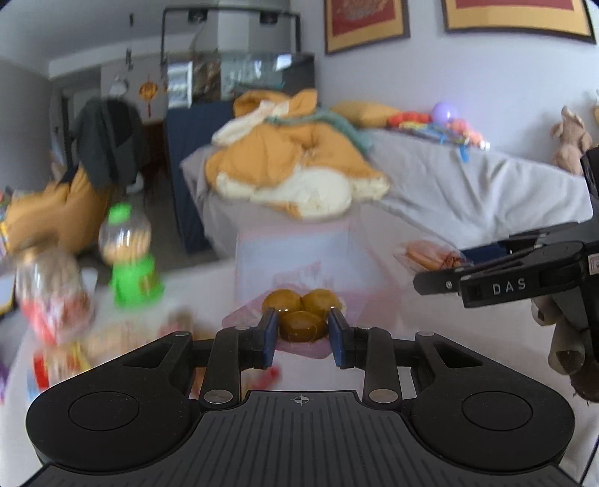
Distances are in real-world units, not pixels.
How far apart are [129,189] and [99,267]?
85.07 inches

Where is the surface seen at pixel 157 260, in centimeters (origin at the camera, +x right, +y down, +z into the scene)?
(-92.2, 8.9, 164.6)

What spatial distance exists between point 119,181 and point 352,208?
3.773ft

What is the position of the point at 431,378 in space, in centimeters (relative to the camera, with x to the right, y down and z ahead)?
(3.7, 3.7, 6.7)

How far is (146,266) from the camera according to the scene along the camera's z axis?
392 mm

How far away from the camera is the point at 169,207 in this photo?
253.9 cm

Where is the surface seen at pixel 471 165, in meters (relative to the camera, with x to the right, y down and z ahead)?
(0.563, -0.270, 0.770)

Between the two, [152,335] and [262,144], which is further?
[262,144]

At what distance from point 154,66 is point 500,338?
5248 millimetres

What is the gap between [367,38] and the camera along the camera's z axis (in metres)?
1.206

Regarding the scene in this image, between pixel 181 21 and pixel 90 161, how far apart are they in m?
3.998

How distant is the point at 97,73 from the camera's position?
10.679 ft

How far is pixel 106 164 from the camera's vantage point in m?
1.069

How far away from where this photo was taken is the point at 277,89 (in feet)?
5.693

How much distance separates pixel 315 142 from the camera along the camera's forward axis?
1.150 meters

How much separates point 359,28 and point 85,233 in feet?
6.393

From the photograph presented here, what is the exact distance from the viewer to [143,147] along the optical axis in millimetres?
1367

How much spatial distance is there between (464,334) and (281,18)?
2.402m

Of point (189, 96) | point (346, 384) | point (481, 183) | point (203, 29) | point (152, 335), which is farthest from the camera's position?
point (203, 29)

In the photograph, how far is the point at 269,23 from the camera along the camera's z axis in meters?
1.543

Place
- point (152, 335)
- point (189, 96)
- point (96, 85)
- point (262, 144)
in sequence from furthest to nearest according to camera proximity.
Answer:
point (96, 85) > point (189, 96) > point (262, 144) > point (152, 335)

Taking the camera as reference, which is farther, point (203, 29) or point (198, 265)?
point (203, 29)

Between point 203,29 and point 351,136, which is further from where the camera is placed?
point 203,29
